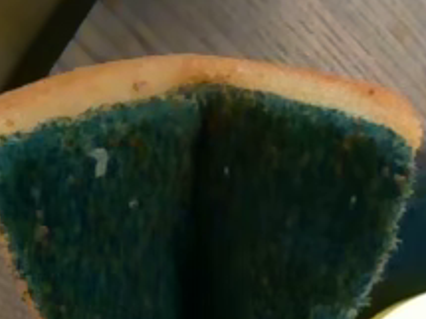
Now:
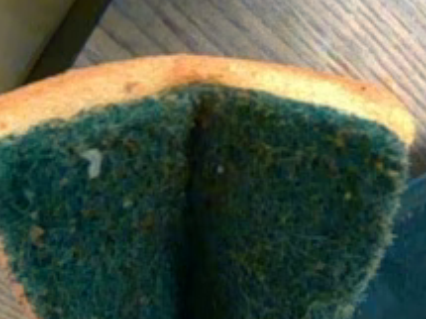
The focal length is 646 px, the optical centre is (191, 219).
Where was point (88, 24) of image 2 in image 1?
[63, 38]
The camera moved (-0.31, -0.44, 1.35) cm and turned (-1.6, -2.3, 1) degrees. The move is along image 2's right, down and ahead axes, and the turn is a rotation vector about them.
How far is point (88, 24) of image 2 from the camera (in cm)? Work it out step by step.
Same point in image 1: (63, 38)
Lens distortion: small
With the camera's turn undone = (63, 38) rotated by (1.6, 2.3, -1) degrees = (86, 22)
Parallax in x = 86 - 88 = -2 px, too small to triangulate
Depth by eye ≈ 23.3 cm
